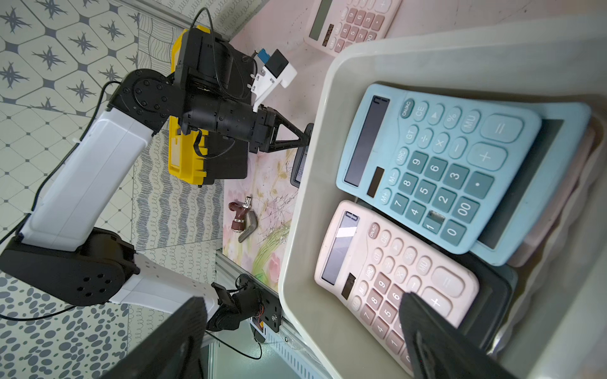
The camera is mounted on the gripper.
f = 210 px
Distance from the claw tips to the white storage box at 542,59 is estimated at 185 mm.
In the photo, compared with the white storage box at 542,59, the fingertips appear lower.
